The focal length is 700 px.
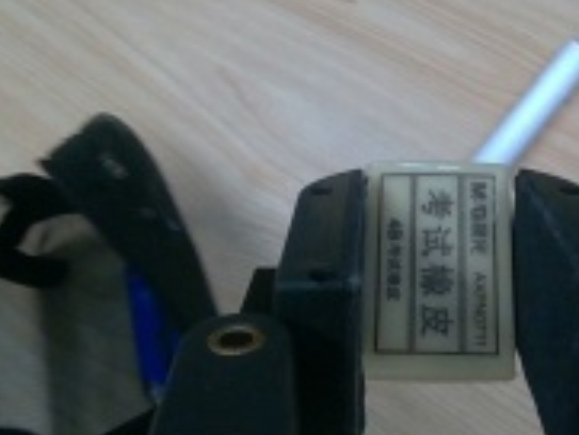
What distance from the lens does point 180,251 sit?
0.18m

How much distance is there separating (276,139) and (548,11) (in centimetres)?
12.2

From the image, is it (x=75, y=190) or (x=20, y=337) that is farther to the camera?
(x=20, y=337)

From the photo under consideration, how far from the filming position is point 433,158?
254 mm

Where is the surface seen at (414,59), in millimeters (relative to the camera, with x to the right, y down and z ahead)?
(50, -63, 270)

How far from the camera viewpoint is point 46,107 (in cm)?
29.1

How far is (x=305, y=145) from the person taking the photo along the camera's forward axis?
0.26 m

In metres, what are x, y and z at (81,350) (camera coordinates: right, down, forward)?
(-0.068, 0.044, 0.243)

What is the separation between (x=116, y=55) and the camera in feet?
0.97

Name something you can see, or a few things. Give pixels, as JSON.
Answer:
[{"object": "small white eraser", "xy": [436, 276]}, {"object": "blue pen", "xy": [148, 334]}]

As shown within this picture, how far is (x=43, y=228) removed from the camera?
0.25m

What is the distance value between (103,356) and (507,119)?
6.31 inches

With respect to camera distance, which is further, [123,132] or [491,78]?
[491,78]

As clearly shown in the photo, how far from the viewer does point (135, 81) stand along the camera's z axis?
0.948ft

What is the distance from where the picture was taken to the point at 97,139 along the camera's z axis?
0.669ft

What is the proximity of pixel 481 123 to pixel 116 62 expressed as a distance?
151 mm

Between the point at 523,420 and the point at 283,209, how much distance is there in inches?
4.24

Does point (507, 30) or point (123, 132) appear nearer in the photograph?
point (123, 132)
